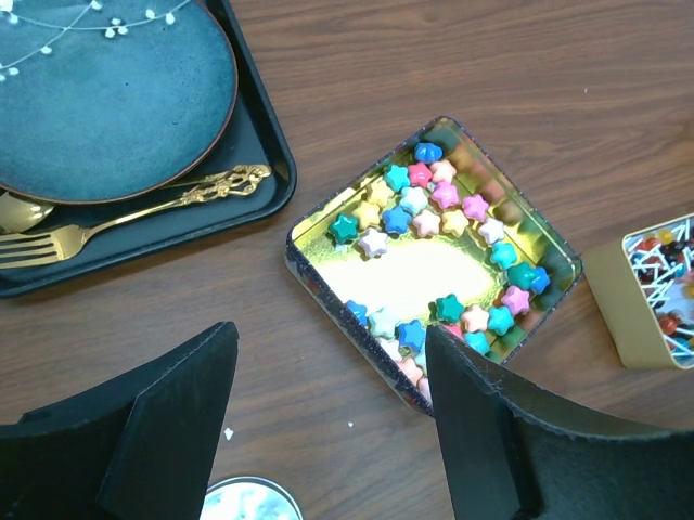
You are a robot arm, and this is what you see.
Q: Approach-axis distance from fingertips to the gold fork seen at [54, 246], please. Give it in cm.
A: 13.0 centimeters.
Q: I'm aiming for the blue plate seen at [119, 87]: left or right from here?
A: Left.
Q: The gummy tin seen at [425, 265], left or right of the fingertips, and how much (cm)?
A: 6.9 centimeters right.
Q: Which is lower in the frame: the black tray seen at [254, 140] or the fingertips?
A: The fingertips.
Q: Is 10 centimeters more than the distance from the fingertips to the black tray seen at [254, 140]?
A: No.
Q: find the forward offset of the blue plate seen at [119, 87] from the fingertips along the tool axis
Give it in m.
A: 0.249 meters.
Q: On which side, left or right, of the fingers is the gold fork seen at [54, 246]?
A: Left.
